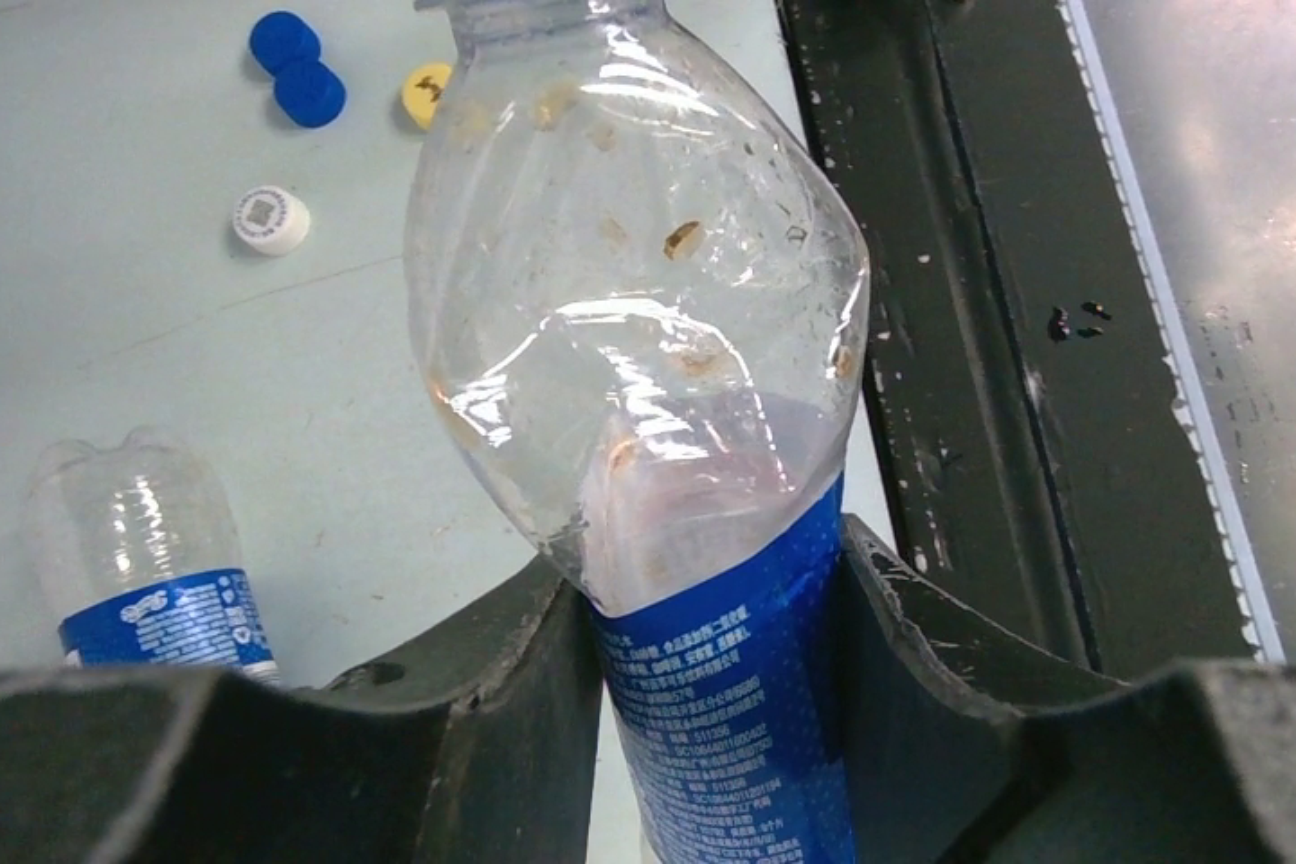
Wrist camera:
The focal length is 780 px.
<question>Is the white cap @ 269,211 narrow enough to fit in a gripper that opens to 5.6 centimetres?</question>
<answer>Yes</answer>
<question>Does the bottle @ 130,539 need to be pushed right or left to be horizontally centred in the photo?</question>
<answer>Right</answer>
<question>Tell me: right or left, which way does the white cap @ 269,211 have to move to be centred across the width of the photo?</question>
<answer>Right</answer>
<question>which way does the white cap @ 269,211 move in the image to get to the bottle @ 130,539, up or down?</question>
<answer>Down</answer>
